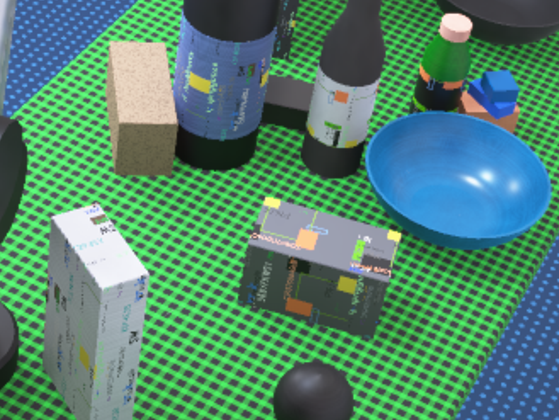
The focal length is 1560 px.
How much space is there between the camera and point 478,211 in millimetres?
1521

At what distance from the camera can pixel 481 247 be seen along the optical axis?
4.720 feet

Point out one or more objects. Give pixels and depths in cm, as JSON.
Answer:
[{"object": "bowl", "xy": [456, 179], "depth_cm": 155.0}, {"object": "ball", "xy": [313, 402], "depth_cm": 123.7}, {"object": "bottle", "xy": [230, 22], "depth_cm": 139.7}]

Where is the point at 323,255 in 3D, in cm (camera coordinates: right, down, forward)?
(3.8, 4.0, 134.2)

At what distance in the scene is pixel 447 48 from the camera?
59.98 inches

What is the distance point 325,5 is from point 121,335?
2.190 ft

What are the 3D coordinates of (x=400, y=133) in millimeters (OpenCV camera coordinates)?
(119, -75, 1535)

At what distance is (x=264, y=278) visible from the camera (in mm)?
1361

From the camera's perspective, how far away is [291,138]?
1568 millimetres

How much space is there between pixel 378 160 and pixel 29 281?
36.0cm

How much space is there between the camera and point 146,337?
4.405 feet

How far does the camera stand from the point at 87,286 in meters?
1.162

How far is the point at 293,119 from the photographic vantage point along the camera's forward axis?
5.152ft
